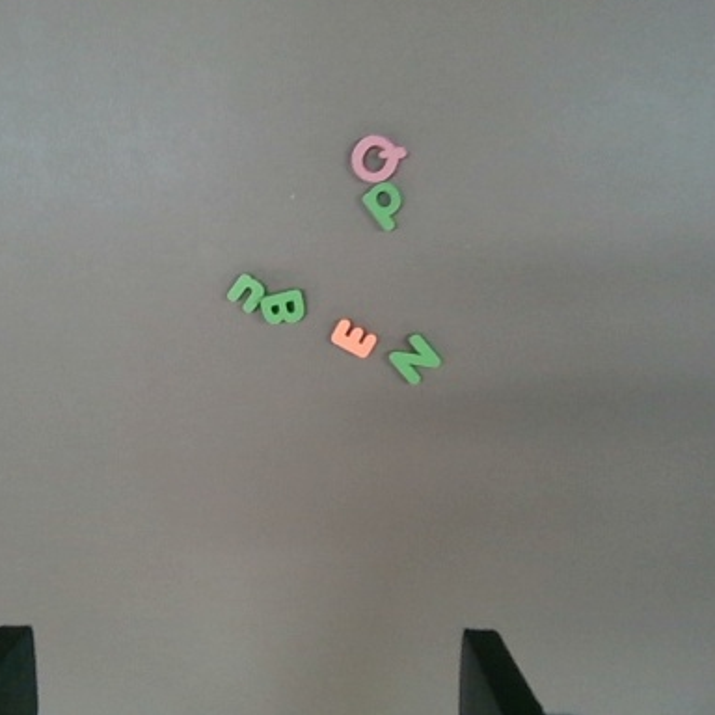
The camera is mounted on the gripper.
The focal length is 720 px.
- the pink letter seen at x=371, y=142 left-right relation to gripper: right
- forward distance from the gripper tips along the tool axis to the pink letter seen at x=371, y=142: 14.9 inches
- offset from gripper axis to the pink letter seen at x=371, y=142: right 2.6 inches; up 8.5 inches
